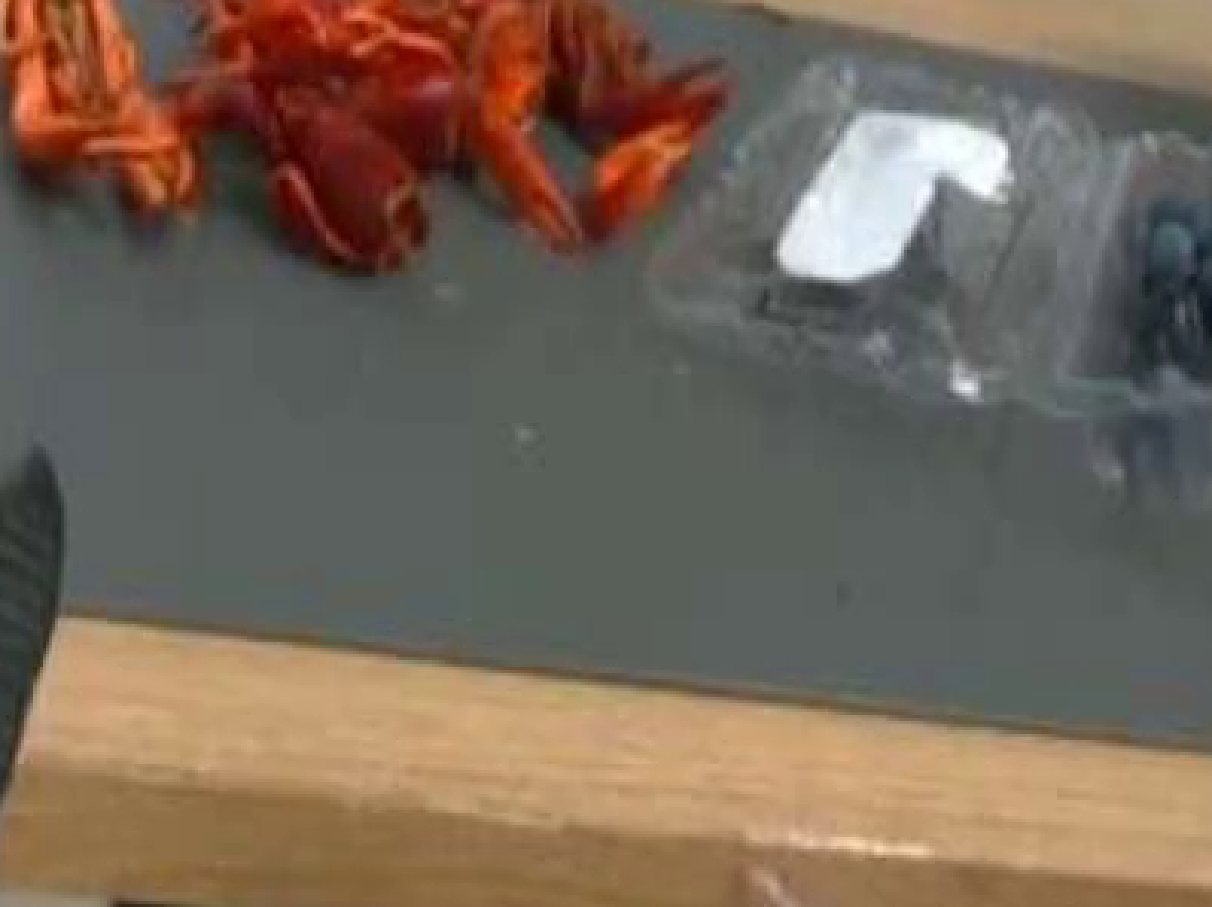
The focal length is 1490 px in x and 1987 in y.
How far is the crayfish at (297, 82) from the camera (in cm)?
45.4
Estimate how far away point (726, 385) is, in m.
0.376
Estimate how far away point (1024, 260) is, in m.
0.449
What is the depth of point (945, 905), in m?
0.263
